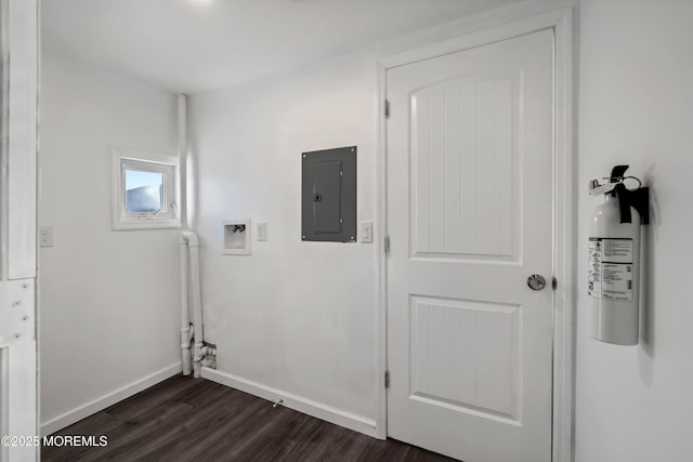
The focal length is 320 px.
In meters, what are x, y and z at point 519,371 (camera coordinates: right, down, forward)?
(0.83, 0.68, 1.53)

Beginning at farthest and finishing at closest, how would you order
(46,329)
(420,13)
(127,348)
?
(127,348) > (46,329) > (420,13)

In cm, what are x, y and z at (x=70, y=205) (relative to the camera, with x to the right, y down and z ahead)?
(-177, -17, 205)

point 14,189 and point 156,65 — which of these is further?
point 156,65

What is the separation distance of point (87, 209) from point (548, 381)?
287cm

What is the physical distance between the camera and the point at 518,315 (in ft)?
5.04

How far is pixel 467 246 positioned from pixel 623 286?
0.81 meters

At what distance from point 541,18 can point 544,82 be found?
28cm

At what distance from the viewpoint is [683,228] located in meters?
0.69

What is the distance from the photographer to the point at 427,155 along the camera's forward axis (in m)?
1.71

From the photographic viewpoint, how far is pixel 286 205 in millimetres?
2197

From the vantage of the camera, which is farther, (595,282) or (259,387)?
(259,387)

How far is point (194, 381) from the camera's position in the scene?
2.55 meters

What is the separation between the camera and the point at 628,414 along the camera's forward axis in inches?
35.4

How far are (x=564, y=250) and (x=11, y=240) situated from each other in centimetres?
192

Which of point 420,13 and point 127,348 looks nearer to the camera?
point 420,13

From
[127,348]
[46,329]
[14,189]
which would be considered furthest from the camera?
[127,348]

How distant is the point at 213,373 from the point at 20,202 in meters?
2.13

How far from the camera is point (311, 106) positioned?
2.08 metres

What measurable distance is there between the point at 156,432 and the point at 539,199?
2499 millimetres

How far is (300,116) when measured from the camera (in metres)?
2.13

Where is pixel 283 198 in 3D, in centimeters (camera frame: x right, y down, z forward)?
(-44, -22, 221)

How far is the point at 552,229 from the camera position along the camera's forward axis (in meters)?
1.45
